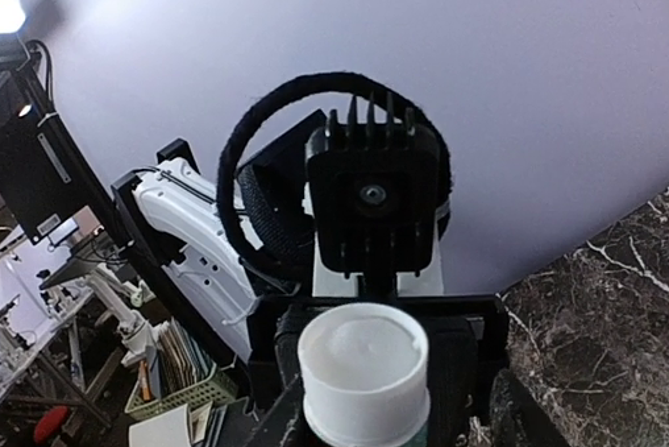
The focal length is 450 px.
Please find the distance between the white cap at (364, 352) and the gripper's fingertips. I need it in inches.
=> 1.2
